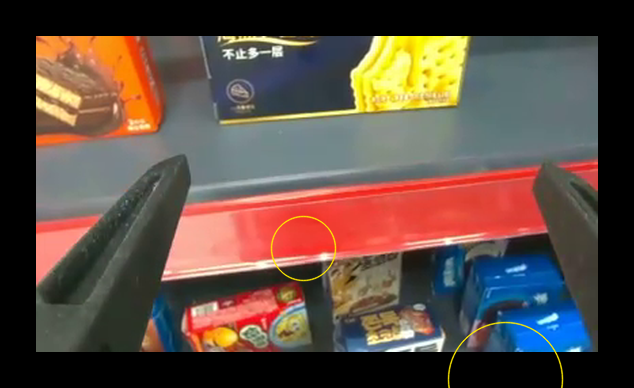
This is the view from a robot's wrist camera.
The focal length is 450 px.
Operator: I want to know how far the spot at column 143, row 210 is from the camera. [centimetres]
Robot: It's 9.9 centimetres away.
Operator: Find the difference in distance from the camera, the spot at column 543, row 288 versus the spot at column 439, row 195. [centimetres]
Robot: I'd say 27.0 centimetres.
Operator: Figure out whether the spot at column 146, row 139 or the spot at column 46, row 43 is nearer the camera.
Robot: The spot at column 46, row 43, it seems.
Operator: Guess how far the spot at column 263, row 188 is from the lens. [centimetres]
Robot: Its depth is about 25.3 centimetres.
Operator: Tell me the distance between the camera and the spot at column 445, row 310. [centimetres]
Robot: That's 60.3 centimetres.
